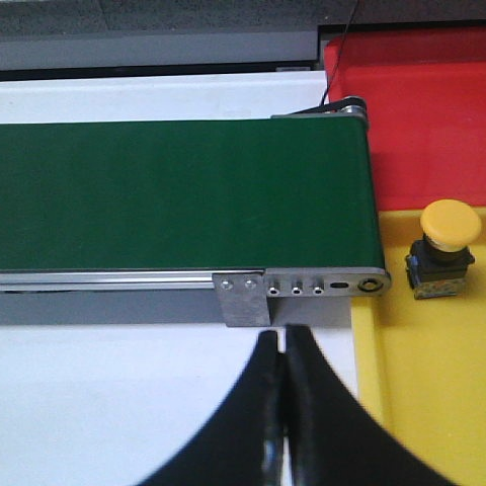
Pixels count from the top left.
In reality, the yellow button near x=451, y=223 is 35 mm wide.
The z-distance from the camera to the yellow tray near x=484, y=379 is 334 mm.
